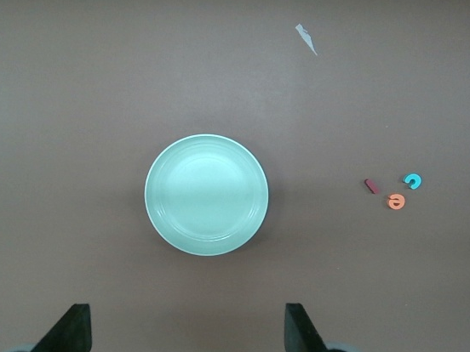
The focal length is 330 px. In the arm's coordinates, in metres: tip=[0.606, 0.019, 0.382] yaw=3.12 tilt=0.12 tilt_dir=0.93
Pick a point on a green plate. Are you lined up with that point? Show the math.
Green plate: pixel (205, 187)
Spot straight below the gripper: (219, 181)
Error right in the picture ≈ -0.023 m
Error up in the picture ≈ -0.009 m
Picture right, in the arm's axes = (cos(yaw), sin(yaw)) = (cos(3.12), sin(3.12)) = (-1.000, 0.022)
Picture up, in the arm's axes = (-sin(yaw), cos(yaw)) = (-0.022, -1.000)
Move = error right × picture right + error up × picture up = -0.023 × (-1.000, 0.022) + (-0.009) × (-0.022, -1.000) = (0.023, 0.008) m
Goal = tip + move = (0.606, 0.019) + (0.023, 0.008) = (0.629, 0.027) m
Distance to move = √(0.023² + 0.008²) = 0.024 m
Lined up (within 0.02 m)? 0.024 ≥ 0.02, so no
